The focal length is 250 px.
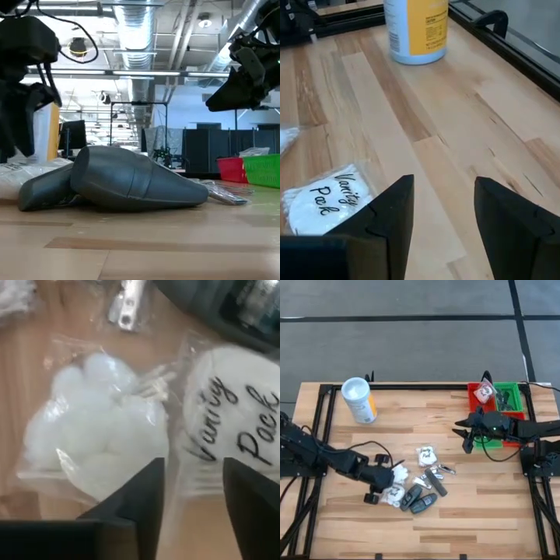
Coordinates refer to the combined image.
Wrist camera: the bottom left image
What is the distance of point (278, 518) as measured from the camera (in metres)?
0.057

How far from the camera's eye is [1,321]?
185 mm

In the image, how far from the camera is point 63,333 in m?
0.176

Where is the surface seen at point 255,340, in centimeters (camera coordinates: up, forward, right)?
(4.3, 12.7, 6.1)

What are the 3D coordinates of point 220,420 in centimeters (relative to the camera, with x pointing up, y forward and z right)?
(0.0, 11.9, 3.9)

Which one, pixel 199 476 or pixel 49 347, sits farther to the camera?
pixel 49 347

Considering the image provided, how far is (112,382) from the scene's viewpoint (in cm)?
13.3

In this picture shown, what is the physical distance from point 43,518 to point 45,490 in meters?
0.017

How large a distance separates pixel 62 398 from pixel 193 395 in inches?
2.64

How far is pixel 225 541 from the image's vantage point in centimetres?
13.8

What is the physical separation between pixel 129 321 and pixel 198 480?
0.352 feet

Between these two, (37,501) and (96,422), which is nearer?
(96,422)

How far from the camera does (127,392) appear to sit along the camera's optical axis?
0.434 ft

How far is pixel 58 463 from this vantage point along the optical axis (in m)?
0.134

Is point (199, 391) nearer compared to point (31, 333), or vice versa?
point (199, 391)

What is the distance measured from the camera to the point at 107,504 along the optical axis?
2.61 inches

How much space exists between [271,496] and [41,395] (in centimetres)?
15.1
